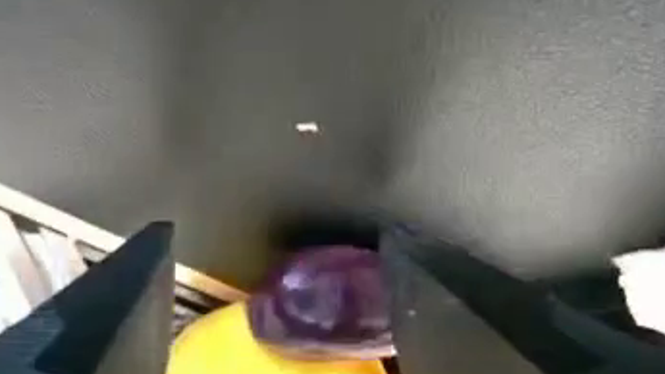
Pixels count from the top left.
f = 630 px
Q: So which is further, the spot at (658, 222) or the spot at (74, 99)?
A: The spot at (658, 222).
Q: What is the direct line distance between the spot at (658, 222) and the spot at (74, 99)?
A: 11.6 centimeters.
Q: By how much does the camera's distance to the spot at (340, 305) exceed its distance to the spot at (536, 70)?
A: 3.0 centimeters.
